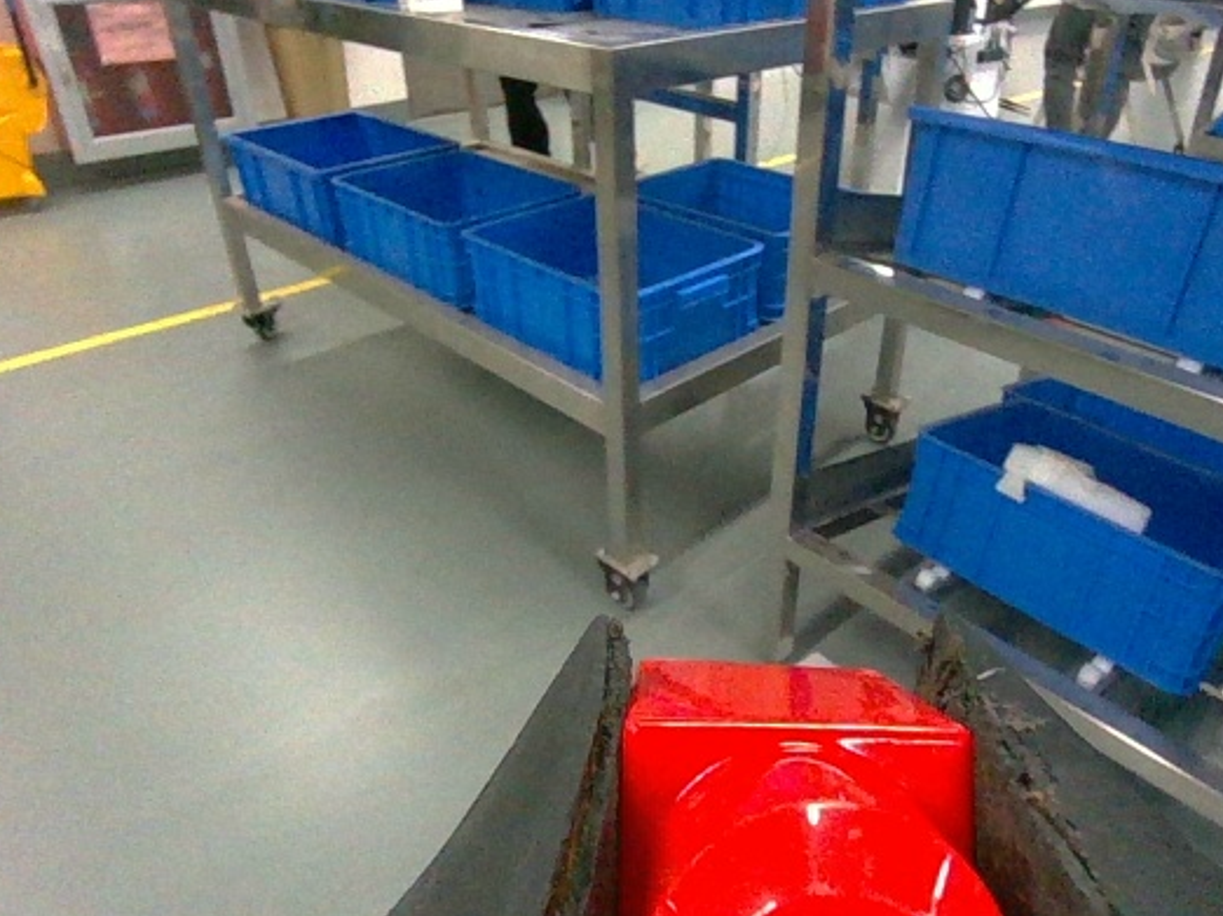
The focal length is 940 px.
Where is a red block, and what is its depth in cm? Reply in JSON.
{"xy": [800, 825], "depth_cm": 7.3}
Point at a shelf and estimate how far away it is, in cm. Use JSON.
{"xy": [809, 247], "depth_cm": 112.0}
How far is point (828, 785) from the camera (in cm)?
7.8
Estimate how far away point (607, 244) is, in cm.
126.1
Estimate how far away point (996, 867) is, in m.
0.081
